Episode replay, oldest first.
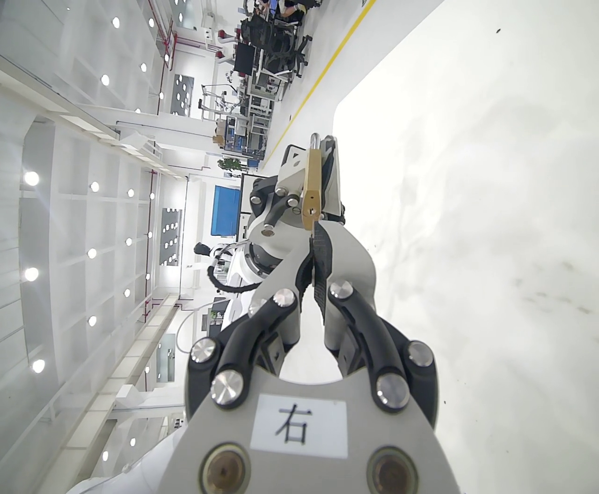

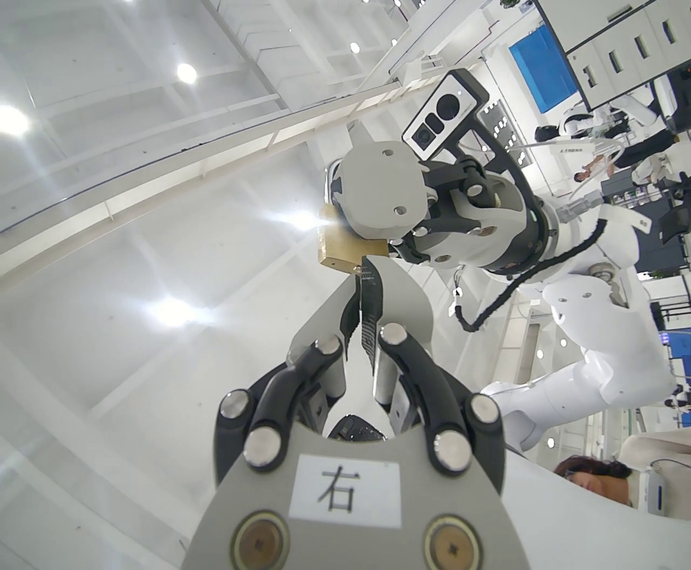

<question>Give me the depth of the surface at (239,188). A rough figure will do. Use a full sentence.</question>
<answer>The surface at (239,188) has a depth from the camera of 3.0 meters.</answer>
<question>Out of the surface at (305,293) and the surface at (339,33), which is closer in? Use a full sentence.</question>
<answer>When the surface at (305,293) and the surface at (339,33) are compared by distance to the camera, the closer is the surface at (305,293).</answer>
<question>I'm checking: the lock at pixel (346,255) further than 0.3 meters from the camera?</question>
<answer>No.</answer>
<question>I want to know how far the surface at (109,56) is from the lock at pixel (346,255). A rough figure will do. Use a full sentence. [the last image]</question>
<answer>The real-world distance between the surface at (109,56) and the lock at pixel (346,255) is approximately 4.1 meters.</answer>
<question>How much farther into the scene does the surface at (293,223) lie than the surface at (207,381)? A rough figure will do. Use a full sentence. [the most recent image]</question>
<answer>Relative to the surface at (207,381), the surface at (293,223) is further back by 0.7 meters.</answer>
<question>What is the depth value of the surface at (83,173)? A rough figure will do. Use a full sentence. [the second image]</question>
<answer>From where the picture was taken, the surface at (83,173) is about 2.2 meters away.</answer>
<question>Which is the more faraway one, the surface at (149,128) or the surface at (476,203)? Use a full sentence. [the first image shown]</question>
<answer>Between the surface at (149,128) and the surface at (476,203), the more distant from the lens is the surface at (149,128).</answer>
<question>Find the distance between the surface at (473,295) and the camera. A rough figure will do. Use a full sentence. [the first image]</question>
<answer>Seen from the camera, the surface at (473,295) lies at a depth of 0.2 meters.</answer>
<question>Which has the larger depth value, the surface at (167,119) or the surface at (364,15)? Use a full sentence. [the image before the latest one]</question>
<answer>Given the surface at (167,119) and the surface at (364,15), the farther one from the lens is the surface at (167,119).</answer>
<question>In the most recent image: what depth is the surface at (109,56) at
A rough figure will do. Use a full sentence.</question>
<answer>The depth at the surface at (109,56) is 2.4 meters.</answer>
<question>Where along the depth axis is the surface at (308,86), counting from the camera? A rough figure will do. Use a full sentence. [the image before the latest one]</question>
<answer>Along the camera's viewing axis, the surface at (308,86) is 3.3 meters out.</answer>
